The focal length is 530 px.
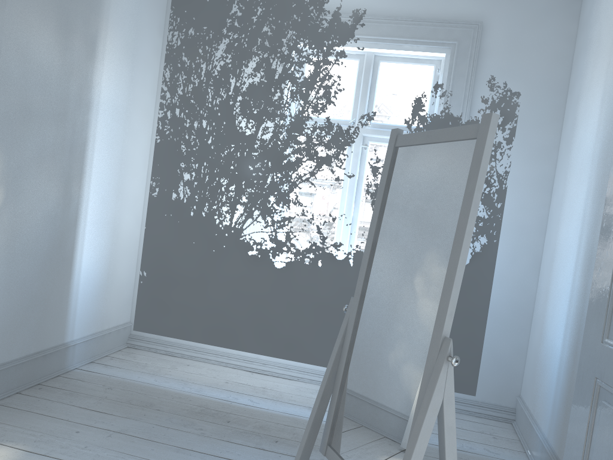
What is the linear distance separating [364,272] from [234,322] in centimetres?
166

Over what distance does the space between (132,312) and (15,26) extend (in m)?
2.14

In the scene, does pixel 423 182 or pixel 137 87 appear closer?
pixel 423 182

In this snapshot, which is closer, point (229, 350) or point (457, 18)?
point (457, 18)

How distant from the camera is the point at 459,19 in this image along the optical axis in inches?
137

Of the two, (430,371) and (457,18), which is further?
(457,18)

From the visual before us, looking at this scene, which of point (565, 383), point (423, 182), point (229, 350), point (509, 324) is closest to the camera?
point (423, 182)

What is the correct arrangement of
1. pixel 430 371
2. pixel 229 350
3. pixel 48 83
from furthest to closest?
pixel 229 350 → pixel 48 83 → pixel 430 371

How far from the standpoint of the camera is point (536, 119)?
339 centimetres

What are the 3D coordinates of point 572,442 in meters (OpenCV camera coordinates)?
(0.90, 0.69, 1.80)

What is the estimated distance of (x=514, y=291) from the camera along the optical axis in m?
3.44

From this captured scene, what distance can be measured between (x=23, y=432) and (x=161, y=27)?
2.82 m

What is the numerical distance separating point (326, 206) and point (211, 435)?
1782mm

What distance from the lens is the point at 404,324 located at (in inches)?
61.3

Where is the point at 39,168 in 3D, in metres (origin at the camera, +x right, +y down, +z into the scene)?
(-1.43, -0.38, 2.84)

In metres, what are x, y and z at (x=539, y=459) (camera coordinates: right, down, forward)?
(1.21, 1.14, 2.76)

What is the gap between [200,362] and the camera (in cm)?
383

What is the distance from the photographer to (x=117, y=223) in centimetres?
366

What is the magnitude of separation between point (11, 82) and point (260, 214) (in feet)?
4.77

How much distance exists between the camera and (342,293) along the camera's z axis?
3.14m

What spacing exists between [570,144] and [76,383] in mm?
3222

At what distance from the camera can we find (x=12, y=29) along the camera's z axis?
8.31ft

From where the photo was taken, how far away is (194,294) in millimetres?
3331
